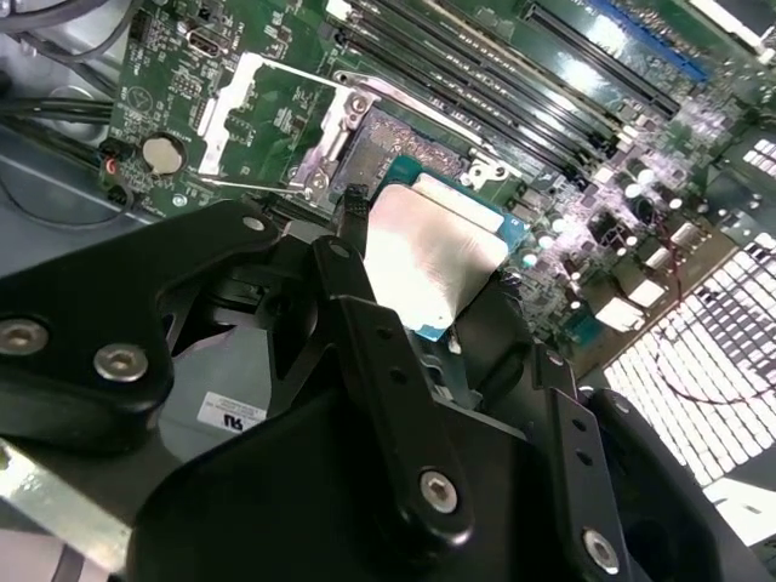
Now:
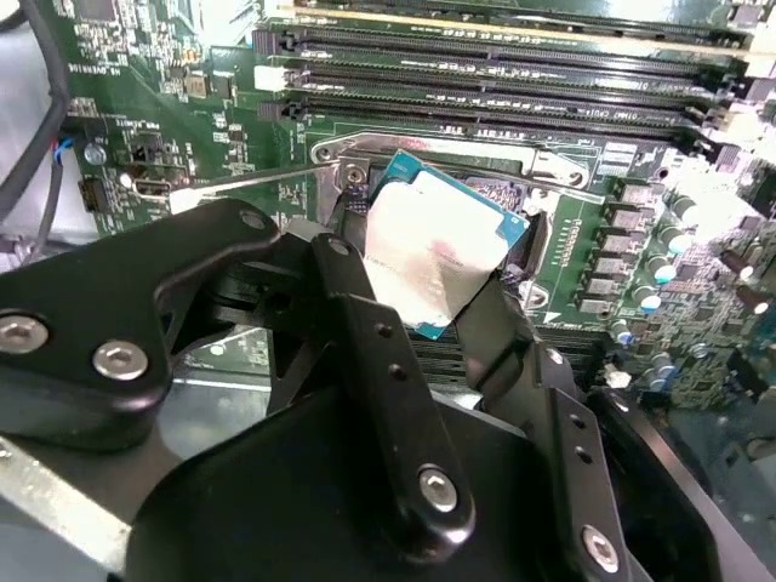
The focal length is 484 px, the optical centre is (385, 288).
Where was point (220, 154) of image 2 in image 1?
[263, 44]
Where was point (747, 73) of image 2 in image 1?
[617, 145]
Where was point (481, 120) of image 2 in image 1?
[459, 105]
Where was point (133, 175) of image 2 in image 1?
[190, 26]
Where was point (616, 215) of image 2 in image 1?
[515, 207]
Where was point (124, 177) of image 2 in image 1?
[181, 24]
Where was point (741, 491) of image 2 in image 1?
hidden
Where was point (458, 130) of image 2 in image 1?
[441, 105]
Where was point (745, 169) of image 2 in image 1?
[596, 209]
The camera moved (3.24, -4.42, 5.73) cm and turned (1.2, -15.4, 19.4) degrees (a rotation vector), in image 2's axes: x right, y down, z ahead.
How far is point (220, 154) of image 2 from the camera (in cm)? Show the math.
Match in image 1: (263, 44)
Lens distortion: small
With the camera's turn undone = (263, 44) rotated by (-1.2, 15.4, -19.4) degrees = (326, 98)
Parallax in x = 326 - 220 = 106 px
Pixels from centre = 326 - 385 = -59 px
Depth = (focal length · move right - pixels from centre · move ahead) / parallax = (484 · 3.24 - (-59) · 5.73) / 106 = (1568.16 - (-338.07)) / 106 = 1906.23 / 106 = 18.0 cm
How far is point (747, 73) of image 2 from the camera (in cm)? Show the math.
Match in image 1: (617, 145)
Lens distortion: small
With the camera's turn undone = (617, 145) rotated by (-1.2, 15.4, -19.4) degrees = (724, 28)
Parallax in y = 28 - 73 = -45 px
Pixels from centre = 28 - 288 = -260 px
Depth = (focal length · move down - pixels from centre · move ahead) / parallax = (484 · (-4.42) - (-260) · 5.73) / (-45) = (-2139.28 - (-1489.8)) / (-45) = -649.48 / (-45) = 14.4 cm
